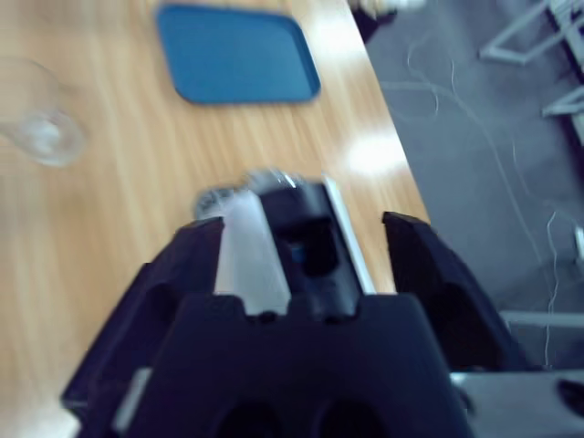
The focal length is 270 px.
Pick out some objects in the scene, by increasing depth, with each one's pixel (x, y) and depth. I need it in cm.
clear wine glass: [31, 116], 30.5 cm
blue tray: [214, 55], 41.4 cm
white metal frame: [540, 320], 132.2 cm
white metal frame: [494, 50], 222.5 cm

